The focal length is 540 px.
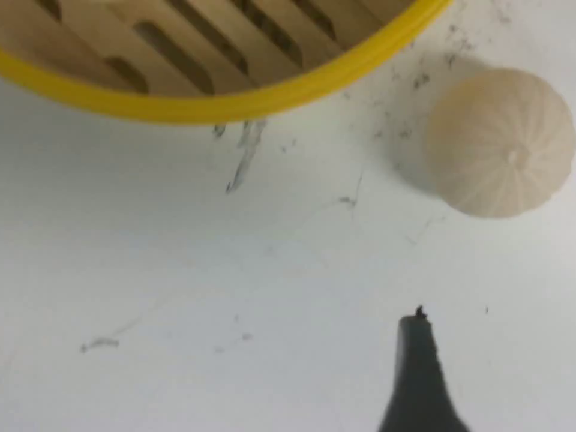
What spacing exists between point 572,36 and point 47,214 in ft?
0.744

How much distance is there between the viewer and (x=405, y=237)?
22.8 centimetres

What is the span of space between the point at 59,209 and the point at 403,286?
15.1cm

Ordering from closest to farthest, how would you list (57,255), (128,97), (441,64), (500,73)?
(128,97) → (500,73) → (441,64) → (57,255)

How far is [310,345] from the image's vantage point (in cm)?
23.7

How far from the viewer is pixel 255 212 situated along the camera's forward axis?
9.09 inches

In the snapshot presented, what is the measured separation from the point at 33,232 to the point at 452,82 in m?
0.187

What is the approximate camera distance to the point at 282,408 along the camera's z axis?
0.793 feet

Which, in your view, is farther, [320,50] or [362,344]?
[362,344]

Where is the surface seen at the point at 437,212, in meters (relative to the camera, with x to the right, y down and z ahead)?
(0.063, -0.002, 0.226)

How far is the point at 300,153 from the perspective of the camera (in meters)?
0.226

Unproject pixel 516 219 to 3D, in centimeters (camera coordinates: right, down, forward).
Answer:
(9.5, 0.2, 22.4)

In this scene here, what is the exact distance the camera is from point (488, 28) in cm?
21.5

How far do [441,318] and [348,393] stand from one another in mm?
53

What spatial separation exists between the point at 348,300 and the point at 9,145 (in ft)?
0.518

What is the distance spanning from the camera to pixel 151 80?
0.655 feet

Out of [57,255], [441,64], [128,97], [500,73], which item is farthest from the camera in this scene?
[57,255]

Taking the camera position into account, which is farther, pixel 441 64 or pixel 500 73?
pixel 441 64

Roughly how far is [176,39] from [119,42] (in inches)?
0.82

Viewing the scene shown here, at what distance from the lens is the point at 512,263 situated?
0.226 metres

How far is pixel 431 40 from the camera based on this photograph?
217 mm

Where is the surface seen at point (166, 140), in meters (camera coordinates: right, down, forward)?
(-0.051, -0.031, 0.229)
